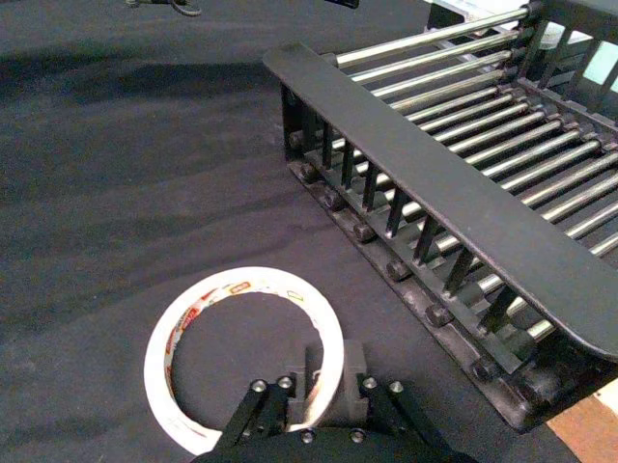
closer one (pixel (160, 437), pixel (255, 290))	pixel (160, 437)
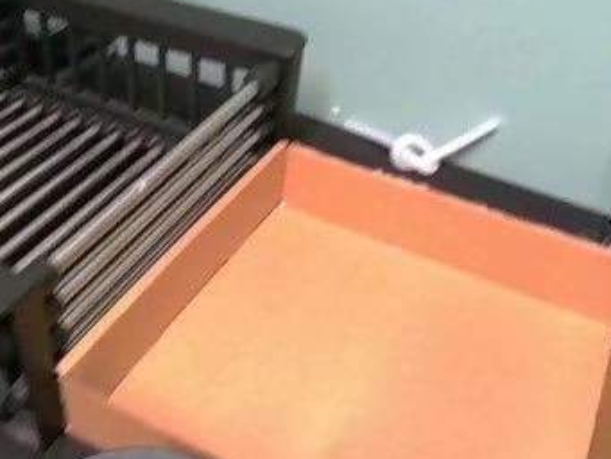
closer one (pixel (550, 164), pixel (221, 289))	pixel (221, 289)
